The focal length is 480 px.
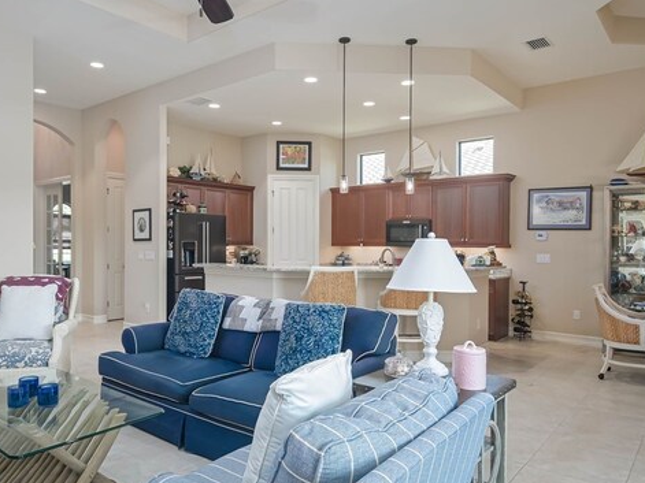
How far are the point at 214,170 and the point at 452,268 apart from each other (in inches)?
242

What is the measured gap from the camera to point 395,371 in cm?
233

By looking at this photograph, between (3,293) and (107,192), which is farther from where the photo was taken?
(107,192)

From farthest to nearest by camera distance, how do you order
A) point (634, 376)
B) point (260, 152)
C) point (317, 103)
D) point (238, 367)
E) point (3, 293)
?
point (260, 152), point (317, 103), point (634, 376), point (3, 293), point (238, 367)

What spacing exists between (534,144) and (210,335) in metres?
5.30

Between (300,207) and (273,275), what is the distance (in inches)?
129

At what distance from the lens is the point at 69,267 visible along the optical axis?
25.8ft

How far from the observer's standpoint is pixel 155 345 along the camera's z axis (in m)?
3.55

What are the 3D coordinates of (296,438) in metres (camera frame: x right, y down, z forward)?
(-0.07, 0.48, 1.18)

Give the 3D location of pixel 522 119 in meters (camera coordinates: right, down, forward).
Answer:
(2.72, -1.67, 6.78)

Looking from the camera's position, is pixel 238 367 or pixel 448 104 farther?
pixel 448 104

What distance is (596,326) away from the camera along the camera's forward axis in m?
6.26

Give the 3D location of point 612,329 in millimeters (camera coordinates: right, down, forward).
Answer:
(2647, 802, 4616)

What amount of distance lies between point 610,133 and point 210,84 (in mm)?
4920

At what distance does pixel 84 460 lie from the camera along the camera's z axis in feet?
7.12

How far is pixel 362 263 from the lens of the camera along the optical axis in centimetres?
837

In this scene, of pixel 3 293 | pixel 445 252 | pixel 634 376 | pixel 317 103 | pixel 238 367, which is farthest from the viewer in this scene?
pixel 317 103

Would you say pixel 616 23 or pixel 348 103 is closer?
pixel 616 23

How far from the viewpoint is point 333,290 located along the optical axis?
4642mm

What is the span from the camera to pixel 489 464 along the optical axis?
231cm

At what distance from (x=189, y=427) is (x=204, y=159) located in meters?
5.63

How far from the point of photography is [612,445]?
3168 millimetres

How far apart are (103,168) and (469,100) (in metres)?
5.32
